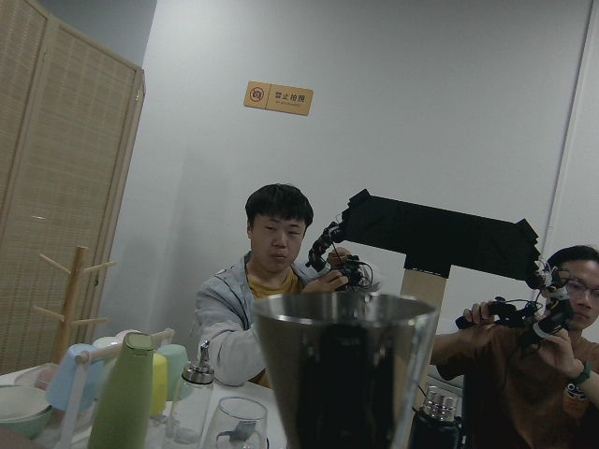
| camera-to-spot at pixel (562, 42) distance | 217cm |
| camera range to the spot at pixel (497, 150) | 221cm |
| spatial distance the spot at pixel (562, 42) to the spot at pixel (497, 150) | 63cm |
